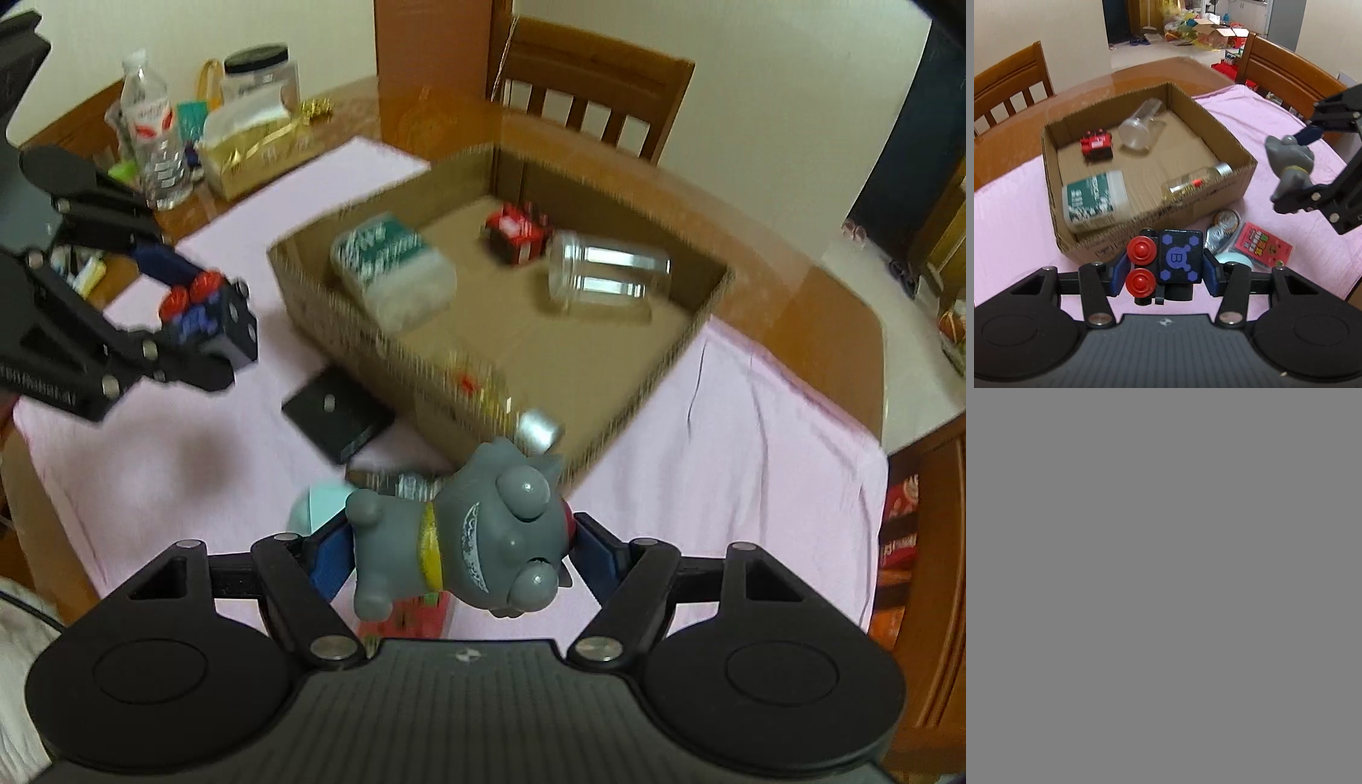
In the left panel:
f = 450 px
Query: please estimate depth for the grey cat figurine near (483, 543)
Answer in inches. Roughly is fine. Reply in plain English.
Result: Seen from the camera, the grey cat figurine near (483, 543) lies at a depth of 4 inches.
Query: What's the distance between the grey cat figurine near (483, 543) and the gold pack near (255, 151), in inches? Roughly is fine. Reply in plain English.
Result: The estimated distance from the gold pack near (255, 151) to the grey cat figurine near (483, 543) is 20 inches.
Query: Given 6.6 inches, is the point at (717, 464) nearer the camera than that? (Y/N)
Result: N
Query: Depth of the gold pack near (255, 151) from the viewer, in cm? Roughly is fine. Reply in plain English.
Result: Measured from the camera, the gold pack near (255, 151) is 41 centimetres away.
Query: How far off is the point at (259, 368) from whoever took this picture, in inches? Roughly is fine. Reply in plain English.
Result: The camera sees the point at (259, 368) at a depth of 12 inches.
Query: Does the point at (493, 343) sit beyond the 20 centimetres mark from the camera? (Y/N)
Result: Y
